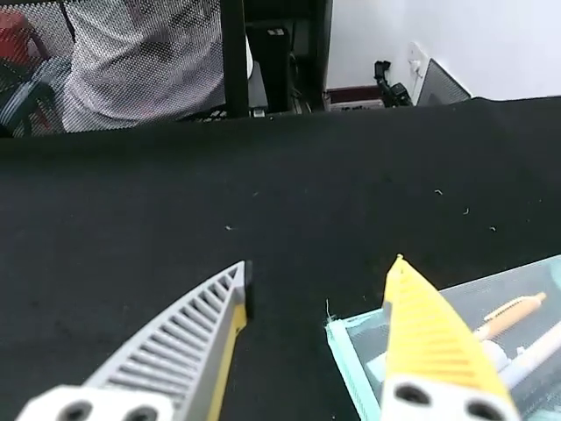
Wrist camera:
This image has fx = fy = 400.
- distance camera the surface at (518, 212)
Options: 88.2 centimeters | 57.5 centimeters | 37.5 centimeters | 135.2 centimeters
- 37.5 centimeters
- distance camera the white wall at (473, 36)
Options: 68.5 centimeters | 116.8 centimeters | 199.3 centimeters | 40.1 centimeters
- 116.8 centimeters
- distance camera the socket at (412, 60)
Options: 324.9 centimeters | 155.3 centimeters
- 155.3 centimeters
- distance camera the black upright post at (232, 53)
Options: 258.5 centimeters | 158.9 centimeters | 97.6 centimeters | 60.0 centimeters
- 60.0 centimeters
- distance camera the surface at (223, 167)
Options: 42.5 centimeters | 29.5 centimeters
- 42.5 centimeters
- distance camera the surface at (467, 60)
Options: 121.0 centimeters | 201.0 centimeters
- 121.0 centimeters
